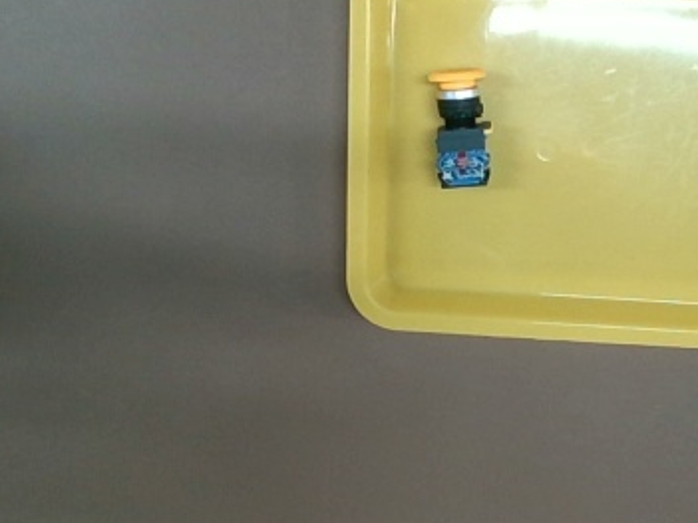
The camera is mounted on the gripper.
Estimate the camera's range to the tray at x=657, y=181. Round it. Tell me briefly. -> Looks like 20 inches.
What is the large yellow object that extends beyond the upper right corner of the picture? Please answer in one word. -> Tray
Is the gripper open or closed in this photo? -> The gripper is not visible in the photo, so its state cannot be determined.
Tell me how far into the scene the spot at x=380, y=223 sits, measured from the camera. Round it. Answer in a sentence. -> It's 22 inches away.
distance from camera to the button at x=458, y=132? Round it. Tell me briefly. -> 20 inches.
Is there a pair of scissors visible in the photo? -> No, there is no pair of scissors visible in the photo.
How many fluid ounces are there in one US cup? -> There are eight US fluid ounces in one US cup.
